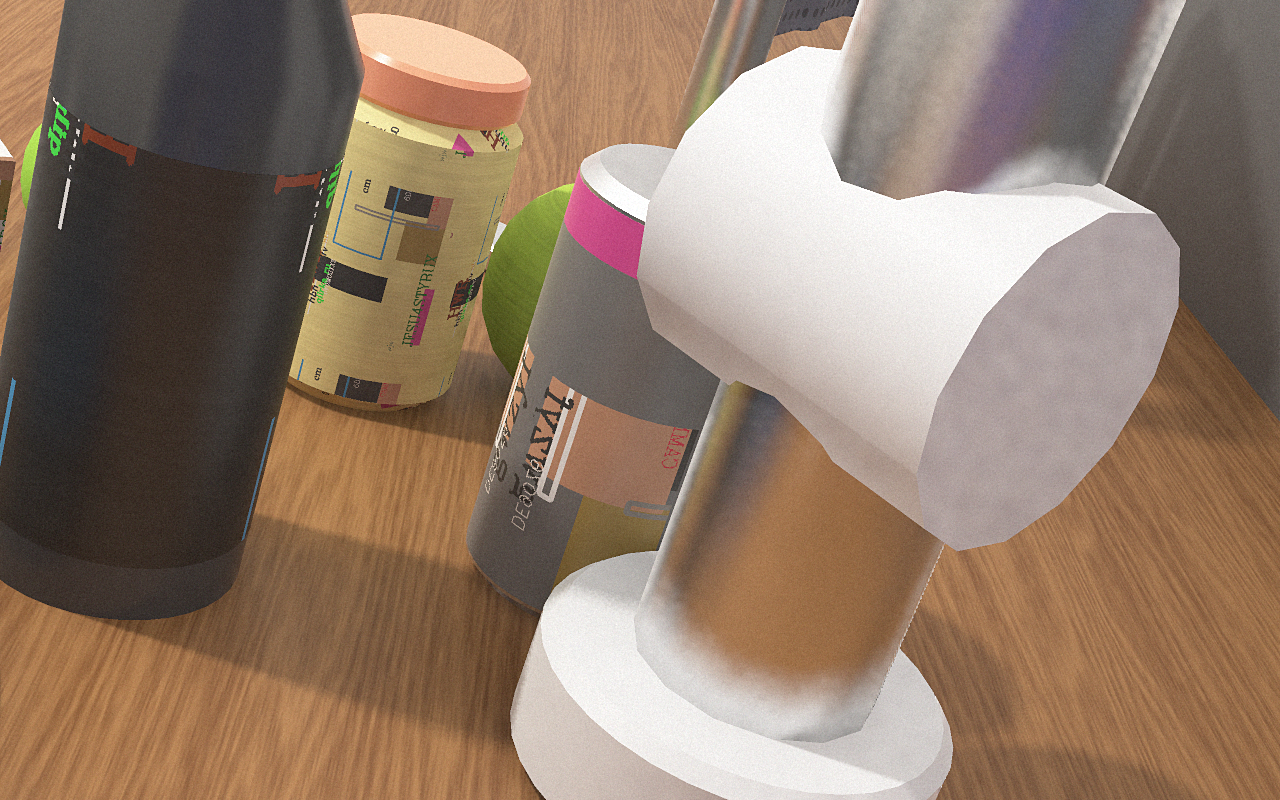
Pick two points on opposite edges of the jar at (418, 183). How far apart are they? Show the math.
True size: about 12.2 cm
Opposite edges: (378, 410), (446, 27)
Size in pixels = sqrt((446 - 378)^2 + (410 - 27)^2) = 389 px
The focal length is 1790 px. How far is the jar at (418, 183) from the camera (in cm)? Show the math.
Depth = focal length * true size / size in pixels = 1790 * 12.2 / 389 = 56.1 cm
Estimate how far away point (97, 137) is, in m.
0.383
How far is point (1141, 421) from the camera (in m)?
0.789
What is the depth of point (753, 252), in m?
0.373
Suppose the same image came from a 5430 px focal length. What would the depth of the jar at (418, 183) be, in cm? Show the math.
Depth = focal length * true size / size in pixels = 5430 * 12.2 / 389 = 170.3 cm
